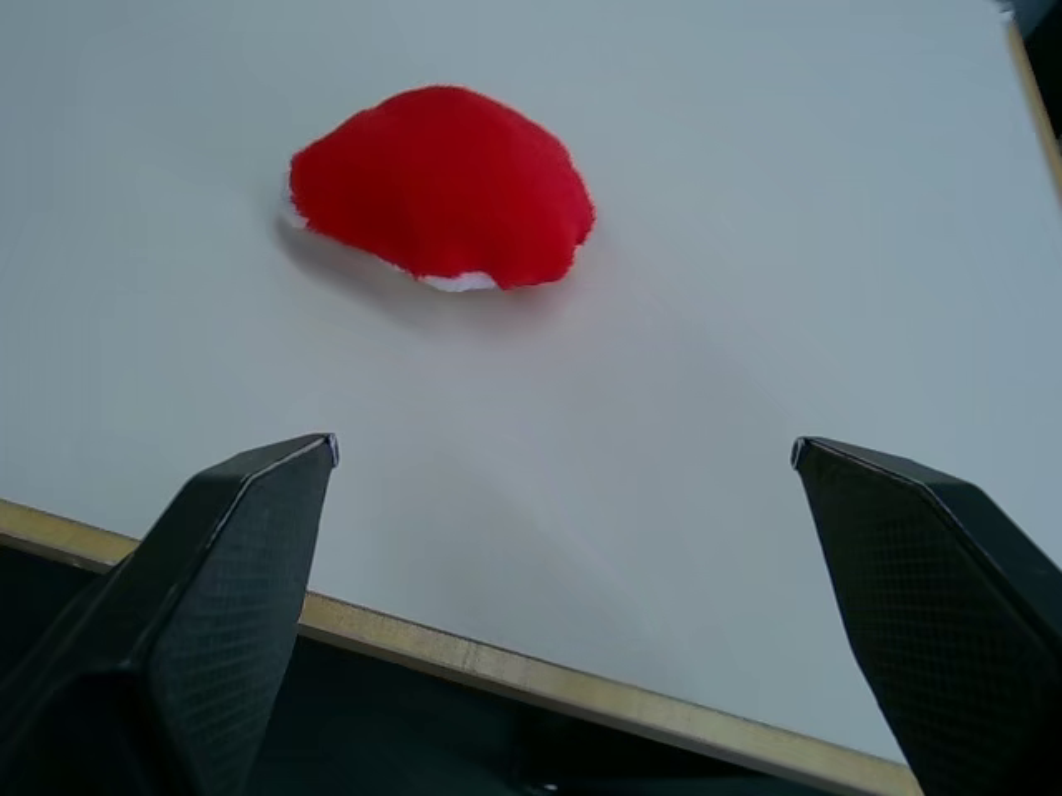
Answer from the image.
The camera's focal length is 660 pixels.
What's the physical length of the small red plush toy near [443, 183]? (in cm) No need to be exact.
8 centimetres
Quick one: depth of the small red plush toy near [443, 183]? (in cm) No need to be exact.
19 centimetres
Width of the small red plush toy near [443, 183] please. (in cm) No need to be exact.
6 centimetres
